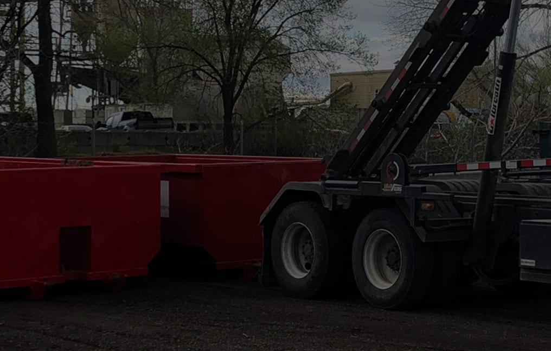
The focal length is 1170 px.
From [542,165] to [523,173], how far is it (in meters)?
0.56

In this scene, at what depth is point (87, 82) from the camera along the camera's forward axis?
3021cm

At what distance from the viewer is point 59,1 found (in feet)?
87.3

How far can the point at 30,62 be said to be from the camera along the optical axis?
88.6 ft

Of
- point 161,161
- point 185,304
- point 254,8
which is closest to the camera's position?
point 185,304

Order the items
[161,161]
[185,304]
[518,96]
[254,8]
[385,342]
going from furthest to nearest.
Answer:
[254,8]
[518,96]
[161,161]
[185,304]
[385,342]

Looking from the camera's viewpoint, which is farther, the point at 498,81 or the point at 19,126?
the point at 19,126

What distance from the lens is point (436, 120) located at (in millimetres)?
12364

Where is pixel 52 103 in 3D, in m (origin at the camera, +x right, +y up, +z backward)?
(-5.17, 1.69, -28.08)

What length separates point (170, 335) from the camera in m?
10.1

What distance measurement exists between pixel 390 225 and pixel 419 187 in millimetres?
474

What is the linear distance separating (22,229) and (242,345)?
11.6ft

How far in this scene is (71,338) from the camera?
10011mm

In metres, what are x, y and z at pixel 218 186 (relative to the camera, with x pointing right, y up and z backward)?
(-0.64, -0.12, -13.63)

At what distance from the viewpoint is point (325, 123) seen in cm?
3044

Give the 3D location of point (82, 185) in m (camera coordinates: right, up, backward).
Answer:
(-1.98, -0.10, -12.49)

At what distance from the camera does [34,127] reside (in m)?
27.7

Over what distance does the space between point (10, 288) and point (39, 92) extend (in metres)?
15.7

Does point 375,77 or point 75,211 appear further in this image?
point 375,77

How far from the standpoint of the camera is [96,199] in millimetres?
12616

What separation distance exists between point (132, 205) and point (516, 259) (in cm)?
420

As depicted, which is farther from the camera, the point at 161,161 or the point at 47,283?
the point at 161,161

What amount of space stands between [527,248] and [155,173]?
4.65 m
